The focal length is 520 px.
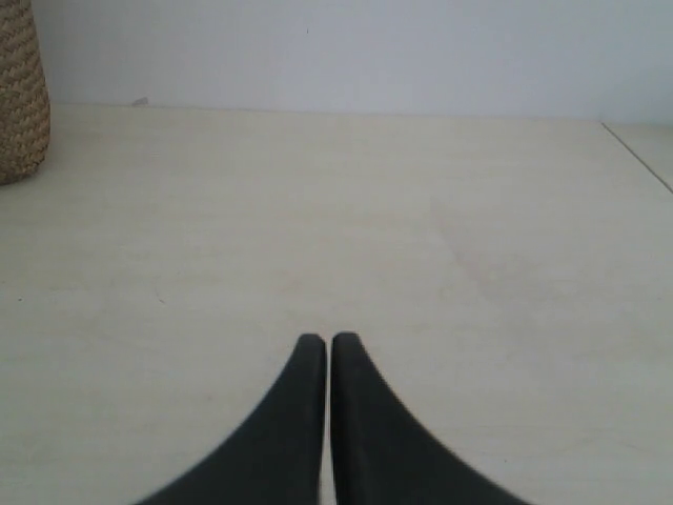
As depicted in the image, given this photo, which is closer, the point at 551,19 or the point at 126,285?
the point at 126,285

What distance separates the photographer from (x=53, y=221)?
0.42 metres

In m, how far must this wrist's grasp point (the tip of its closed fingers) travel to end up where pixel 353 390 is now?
0.03

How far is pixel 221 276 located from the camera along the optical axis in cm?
36.7

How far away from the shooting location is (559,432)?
0.27m

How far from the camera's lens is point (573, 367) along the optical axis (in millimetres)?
307

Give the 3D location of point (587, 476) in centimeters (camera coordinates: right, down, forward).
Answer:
(12.2, 11.8, 25.3)

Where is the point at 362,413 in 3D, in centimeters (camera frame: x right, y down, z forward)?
(0.4, 2.9, 8.2)

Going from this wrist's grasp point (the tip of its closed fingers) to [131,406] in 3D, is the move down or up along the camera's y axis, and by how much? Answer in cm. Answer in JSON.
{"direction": "down", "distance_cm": 6.2}

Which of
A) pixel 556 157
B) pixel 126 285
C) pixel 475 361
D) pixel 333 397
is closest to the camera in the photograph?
pixel 333 397

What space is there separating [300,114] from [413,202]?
0.22m

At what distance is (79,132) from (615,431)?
1.771ft

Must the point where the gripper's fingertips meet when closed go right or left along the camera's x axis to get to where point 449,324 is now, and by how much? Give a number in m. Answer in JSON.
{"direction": "right", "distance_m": 0.074}

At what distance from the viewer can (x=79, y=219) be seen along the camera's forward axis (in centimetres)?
41.9

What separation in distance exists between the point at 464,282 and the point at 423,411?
0.378ft

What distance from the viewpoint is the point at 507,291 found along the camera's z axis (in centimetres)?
36.0

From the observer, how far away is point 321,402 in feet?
0.29

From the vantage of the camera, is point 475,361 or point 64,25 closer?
point 475,361

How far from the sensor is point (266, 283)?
0.36m

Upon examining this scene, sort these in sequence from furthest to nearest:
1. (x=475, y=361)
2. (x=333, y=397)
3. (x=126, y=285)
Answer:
(x=126, y=285) > (x=475, y=361) > (x=333, y=397)

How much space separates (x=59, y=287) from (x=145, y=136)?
237 millimetres

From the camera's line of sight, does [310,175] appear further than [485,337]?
Yes

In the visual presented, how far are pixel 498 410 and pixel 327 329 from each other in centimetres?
10.9

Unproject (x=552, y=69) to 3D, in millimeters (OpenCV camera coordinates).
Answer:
(239, -177, 573)

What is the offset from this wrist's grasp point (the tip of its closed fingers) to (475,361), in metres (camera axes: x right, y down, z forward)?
(0.085, 0.045, 0.189)

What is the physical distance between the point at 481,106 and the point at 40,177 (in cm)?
46.2

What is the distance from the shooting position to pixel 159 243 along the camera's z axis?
15.59 inches
